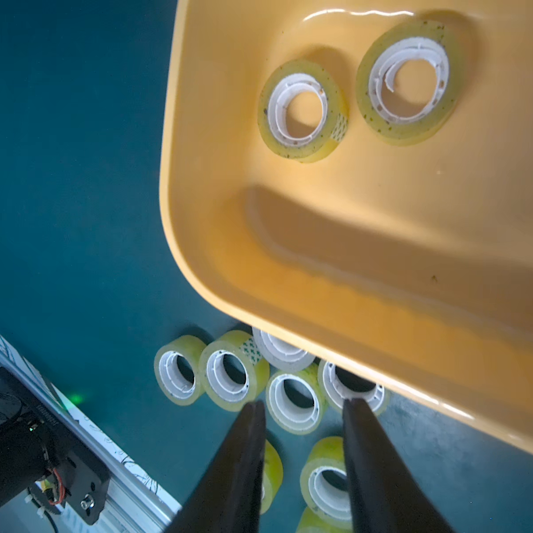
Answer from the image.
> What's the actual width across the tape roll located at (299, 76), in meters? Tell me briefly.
I'd say 0.049 m.
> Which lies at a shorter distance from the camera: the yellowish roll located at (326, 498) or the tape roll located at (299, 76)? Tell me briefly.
The closer one is the tape roll.
